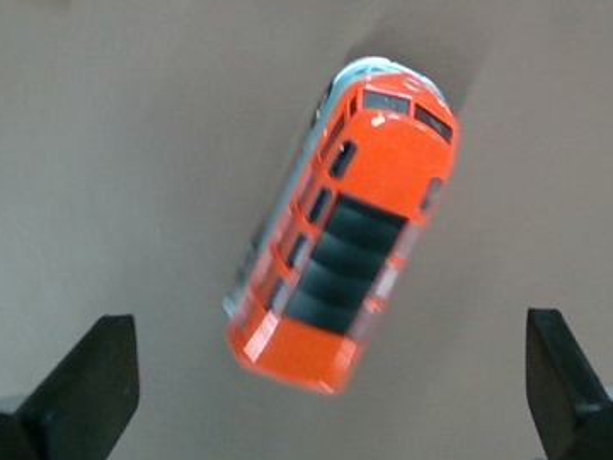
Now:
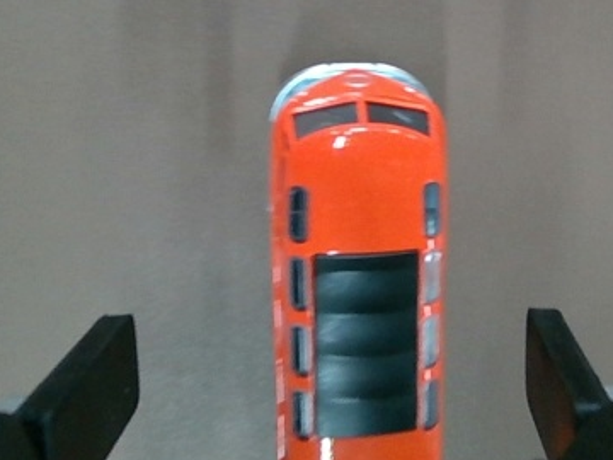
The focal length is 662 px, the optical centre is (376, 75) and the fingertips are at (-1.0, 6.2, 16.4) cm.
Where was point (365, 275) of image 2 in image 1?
[366, 219]
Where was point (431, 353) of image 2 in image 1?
[383, 291]
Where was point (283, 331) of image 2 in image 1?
[288, 230]
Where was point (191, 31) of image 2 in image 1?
out of view
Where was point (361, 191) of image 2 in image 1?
[390, 164]
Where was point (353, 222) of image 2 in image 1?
[375, 181]
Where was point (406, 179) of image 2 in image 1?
[422, 168]
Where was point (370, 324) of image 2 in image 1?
[353, 253]
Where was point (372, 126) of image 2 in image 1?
[414, 122]
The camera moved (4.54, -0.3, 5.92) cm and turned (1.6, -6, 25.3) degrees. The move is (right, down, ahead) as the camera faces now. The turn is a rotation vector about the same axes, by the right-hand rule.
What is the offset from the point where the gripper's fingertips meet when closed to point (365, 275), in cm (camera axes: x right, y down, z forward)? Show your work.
Same point in image 1: (366, 219)
Lens distortion: small
With the camera's turn undone = (366, 219) rotated by (-1.6, 6, -25.3) degrees = (501, 214)
Disparity in x = 501 - 365 = 136 px
Pixels from centre = 501 - 376 = 125 px
Depth = (focal length · move right - pixels from centre · move ahead) / disparity = (662 · 4.54 - 125 · 5.92) / 136 = (3005.48 - 740) / 136 = 2265.48 / 136 = 16.7 cm
Right of the camera = (x - centre x) · depth / focal length = (365 - 376) · 16.7 / 662 = -0.3 cm
Down from the camera = (y - centre y) · depth / focal length = (275 - 75) · 16.7 / 662 = 5.0 cm
From the fingertips = (right, down, depth) - fingertips = (-0.3, 5.0, 16.7) - (-1.0, 6.2, 16.4) = (0.7, -1.2, 0.3) cm
Is that point where the fingertips would close? maybe
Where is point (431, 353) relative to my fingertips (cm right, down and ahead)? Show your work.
Same point in image 1: (383, 291)
Lens distortion: small
With the camera's turn undone = (383, 291) rotated by (-1.6, 6, -25.3) degrees = (549, 275)
Disparity in x = 549 - 431 = 118 px
Pixels from centre = 549 - 376 = 173 px
Depth = (focal length · move right - pixels from centre · move ahead) / disparity = (662 · 4.54 - 173 · 5.92) / 118 = (3005.48 - 1024.16) / 118 = 1981.32 / 118 = 16.8 cm
Right of the camera = (x - centre x) · depth / focal length = (431 - 376) · 16.8 / 662 = 1.4 cm
Down from the camera = (y - centre y) · depth / focal length = (353 - 75) · 16.8 / 662 = 7.1 cm
From the fingertips = (right, down, depth) - fingertips = (1.4, 7.1, 16.8) - (-1.0, 6.2, 16.4) = (2.4, 0.9, 0.4) cm
Is that point where the fingertips would close? maybe
